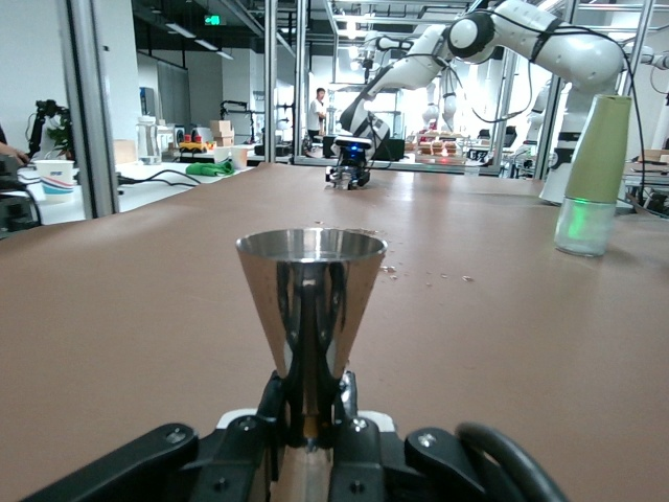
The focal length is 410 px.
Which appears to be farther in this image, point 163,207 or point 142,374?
point 163,207

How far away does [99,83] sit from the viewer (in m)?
0.585

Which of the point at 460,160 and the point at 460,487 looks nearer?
the point at 460,487

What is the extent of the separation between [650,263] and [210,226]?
68.6cm

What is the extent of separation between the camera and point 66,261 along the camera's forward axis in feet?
1.558

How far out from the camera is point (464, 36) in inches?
40.73

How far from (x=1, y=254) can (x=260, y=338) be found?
38.3 centimetres

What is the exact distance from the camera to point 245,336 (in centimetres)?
33.4

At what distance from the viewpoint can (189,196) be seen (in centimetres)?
96.7

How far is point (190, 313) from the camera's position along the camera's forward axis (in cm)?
37.0

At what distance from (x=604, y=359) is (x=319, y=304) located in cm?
30.9

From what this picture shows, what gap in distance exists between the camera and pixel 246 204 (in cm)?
89.6

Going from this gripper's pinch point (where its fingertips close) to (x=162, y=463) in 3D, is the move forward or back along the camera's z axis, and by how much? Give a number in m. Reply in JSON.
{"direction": "back", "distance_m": 0.063}

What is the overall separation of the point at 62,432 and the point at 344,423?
0.191 meters

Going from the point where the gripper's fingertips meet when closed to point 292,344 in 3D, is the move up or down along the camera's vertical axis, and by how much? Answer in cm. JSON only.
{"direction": "up", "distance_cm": 3.4}

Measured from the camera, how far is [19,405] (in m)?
0.241

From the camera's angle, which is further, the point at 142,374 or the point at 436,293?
the point at 436,293

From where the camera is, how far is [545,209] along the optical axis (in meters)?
1.019

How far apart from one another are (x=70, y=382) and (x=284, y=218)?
53.5cm

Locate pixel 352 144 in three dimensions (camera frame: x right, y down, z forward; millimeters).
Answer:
(45, -332, 1213)

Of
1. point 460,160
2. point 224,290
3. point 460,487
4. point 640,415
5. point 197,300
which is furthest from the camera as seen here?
point 460,160

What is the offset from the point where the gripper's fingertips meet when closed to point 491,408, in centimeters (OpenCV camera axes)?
(11.0, 3.6, 9.6)

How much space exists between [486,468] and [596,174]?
2.028 ft

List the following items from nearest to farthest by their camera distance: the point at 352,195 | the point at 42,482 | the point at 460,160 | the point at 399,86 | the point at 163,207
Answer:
1. the point at 42,482
2. the point at 163,207
3. the point at 352,195
4. the point at 399,86
5. the point at 460,160

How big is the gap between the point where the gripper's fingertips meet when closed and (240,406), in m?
0.105

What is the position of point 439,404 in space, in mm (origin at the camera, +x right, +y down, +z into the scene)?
(66, 96, 262)

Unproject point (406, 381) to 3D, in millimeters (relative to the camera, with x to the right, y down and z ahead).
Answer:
(48, 88, 285)
